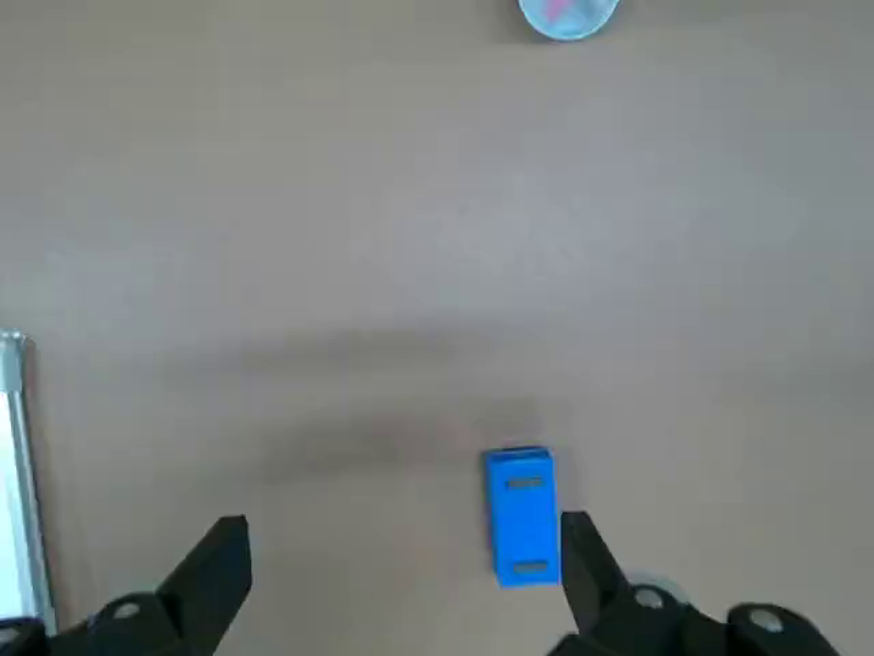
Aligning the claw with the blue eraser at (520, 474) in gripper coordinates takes 7.5cm right and 9.5cm down.
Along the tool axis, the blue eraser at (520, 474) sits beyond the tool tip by 26.7cm.
